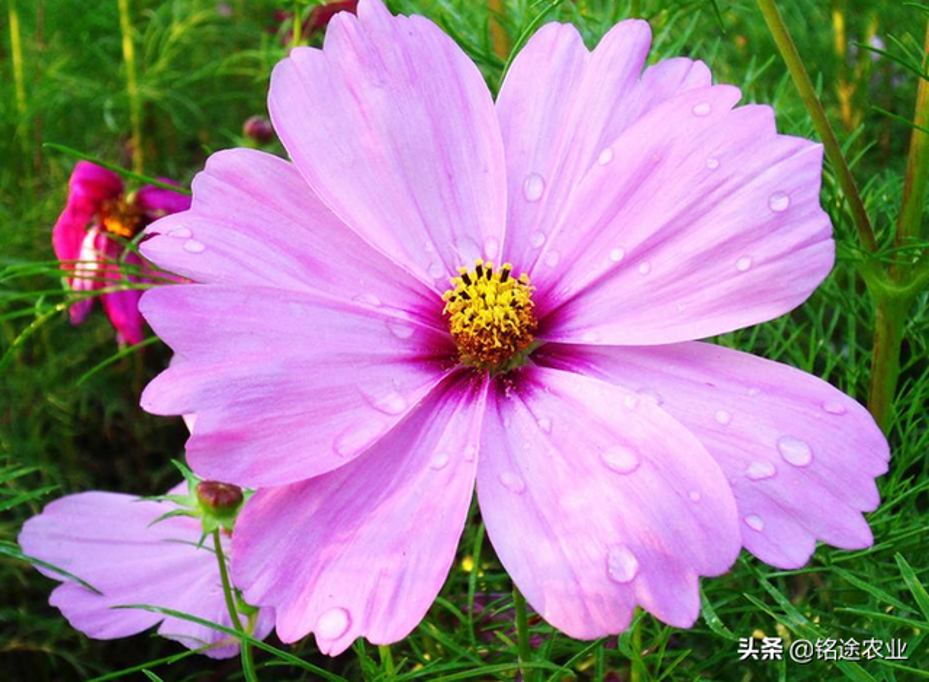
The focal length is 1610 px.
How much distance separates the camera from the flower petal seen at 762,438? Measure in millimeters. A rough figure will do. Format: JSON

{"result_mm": 159}

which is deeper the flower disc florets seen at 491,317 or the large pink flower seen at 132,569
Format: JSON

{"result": "large pink flower"}

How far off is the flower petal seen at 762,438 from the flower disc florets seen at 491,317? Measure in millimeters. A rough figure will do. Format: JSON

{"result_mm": 32}

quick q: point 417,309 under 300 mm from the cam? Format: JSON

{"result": true}

